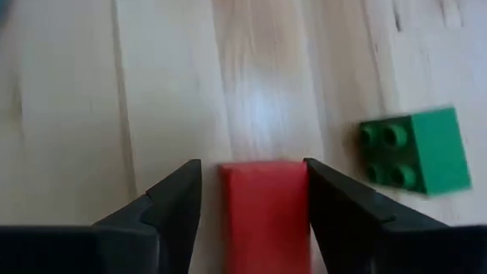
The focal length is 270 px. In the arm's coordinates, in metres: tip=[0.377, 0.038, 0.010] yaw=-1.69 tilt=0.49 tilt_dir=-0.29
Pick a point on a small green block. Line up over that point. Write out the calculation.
Small green block: pixel (418, 151)
Spot straight below the gripper: (250, 171)
Offset right in the image: about 0.058 m
Offset up in the image: about 0.008 m
Image right, in the arm's axes = (cos(yaw), sin(yaw)) = (cos(-1.69), sin(-1.69)) = (-0.119, -0.993)
Image up, in the arm's axes = (-sin(yaw), cos(yaw)) = (0.993, -0.119)
Move = offset right * image right + offset up * image up = 0.058 * (-0.119, -0.993) + 0.008 * (0.993, -0.119) = (0.001, -0.059) m
New position = tip + move = (0.377, 0.038) + (0.001, -0.059) = (0.378, -0.021) m
Distance to move = sqrt(0.001^2 + (-0.059)^2) = 0.059 m
Lined up already (within 0.02 m)? 0.059 >= 0.02, so no
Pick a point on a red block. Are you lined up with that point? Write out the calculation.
Red block: pixel (265, 211)
Spot straight below the gripper: (250, 171)
Offset right in the image: about 0.001 m
Offset up in the image: about -0.012 m
Image right, in the arm's axes = (cos(yaw), sin(yaw)) = (cos(-1.69), sin(-1.69)) = (-0.119, -0.993)
Image up, in the arm's axes = (-sin(yaw), cos(yaw)) = (0.993, -0.119)
Move = offset right * image right + offset up * image up = 0.001 * (-0.119, -0.993) + (-0.012) * (0.993, -0.119) = (-0.012, 0.000) m
New position = tip + move = (0.377, 0.038) + (-0.012, 0.000) = (0.365, 0.038) m
Distance to move = sqrt((-0.012)^2 + 0.000^2) = 0.012 m
Lined up (within 0.02 m)? 0.012 < 0.02, so yes
